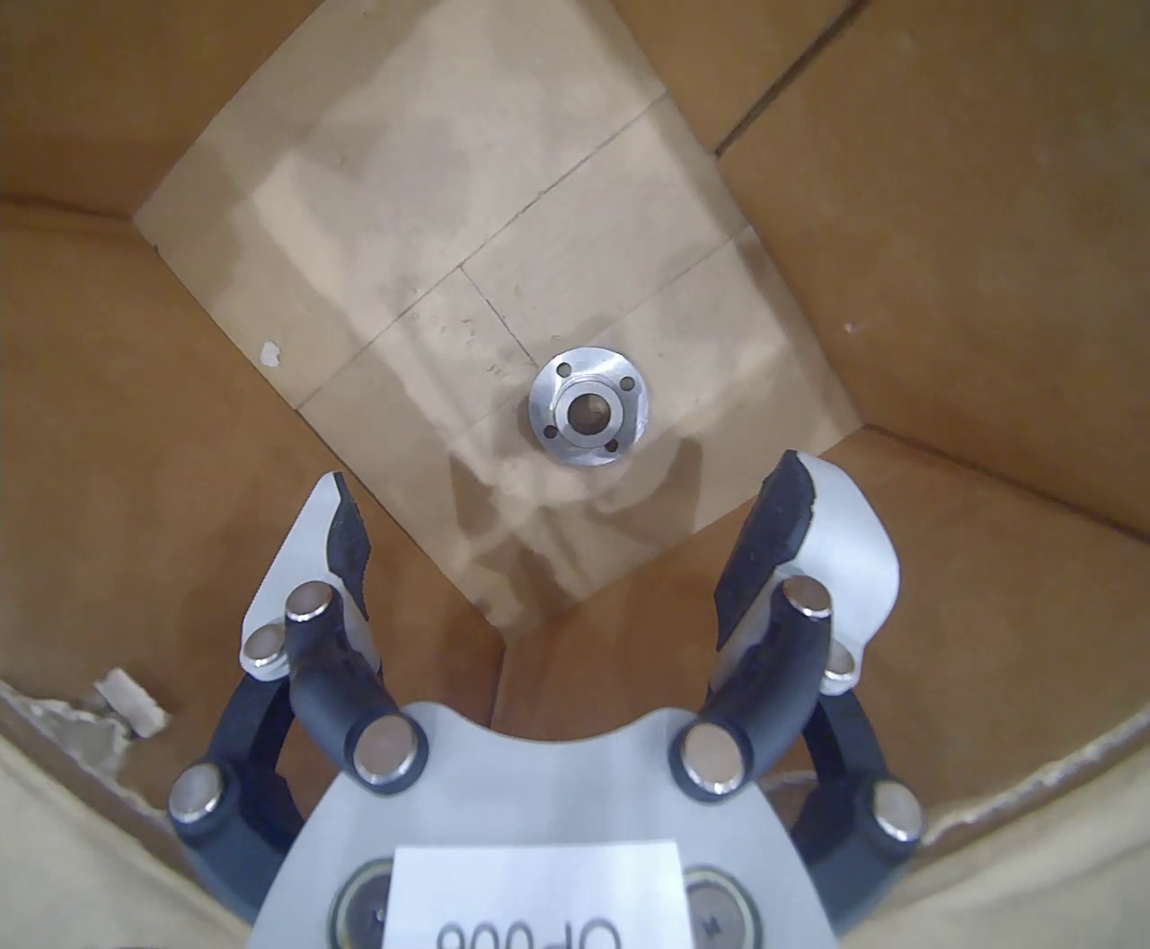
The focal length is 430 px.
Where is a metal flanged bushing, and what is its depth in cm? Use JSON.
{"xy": [588, 396], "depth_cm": 19.0}
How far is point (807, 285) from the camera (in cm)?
17.0
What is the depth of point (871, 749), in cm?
7.0
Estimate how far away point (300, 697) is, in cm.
6.6
